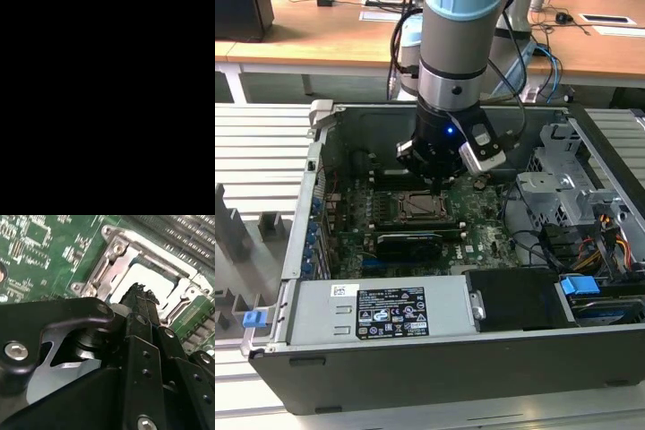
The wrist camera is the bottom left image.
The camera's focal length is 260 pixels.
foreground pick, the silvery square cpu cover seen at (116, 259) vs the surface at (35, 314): surface at (35, 314)
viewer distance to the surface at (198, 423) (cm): 7
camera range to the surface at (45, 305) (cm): 9
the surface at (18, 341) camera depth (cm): 7
